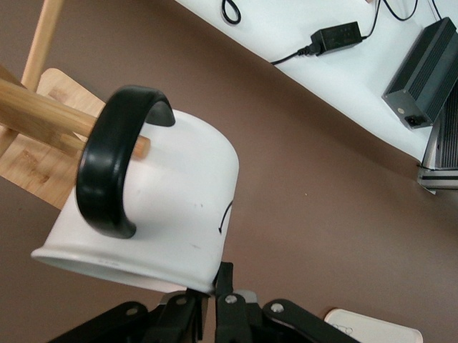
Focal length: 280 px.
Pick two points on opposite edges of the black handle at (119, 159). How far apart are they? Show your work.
Actual span: about 5.6 cm
Edges: (95, 229), (146, 87)
Apparent span = sqrt((146 - 95)^2 + (229 - 87)^2) = 151 px
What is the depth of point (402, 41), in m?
0.668
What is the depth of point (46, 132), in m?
0.167
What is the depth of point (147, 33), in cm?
44.4
